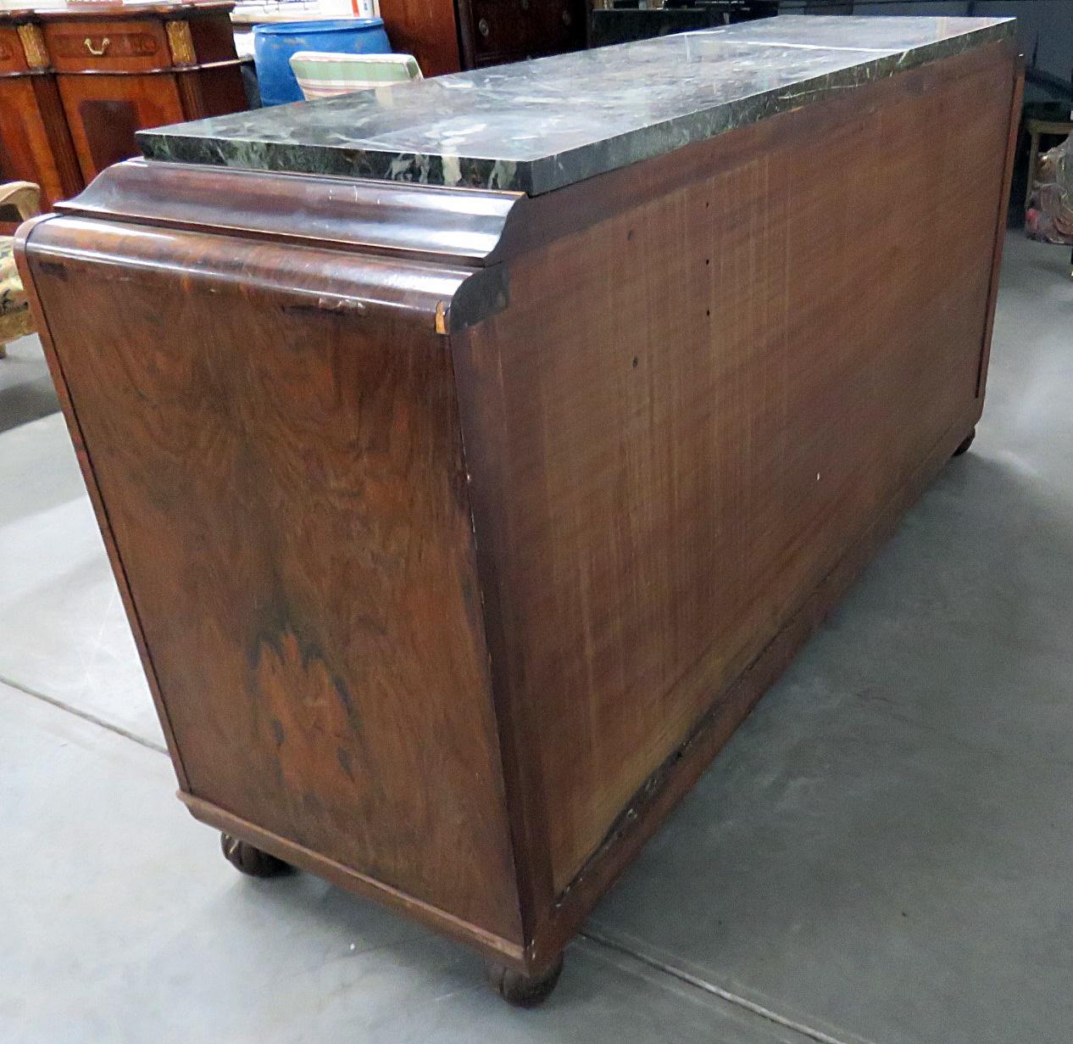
The bun foot at (524, 984) — how long is it (meters)? No need to be exact.
=> 0.1m
what's the real distance the wooden sideboard back panel at (719, 414) to the bun foot at (524, 984)
Give it in meters. No need to be exact.
=> 1.0m
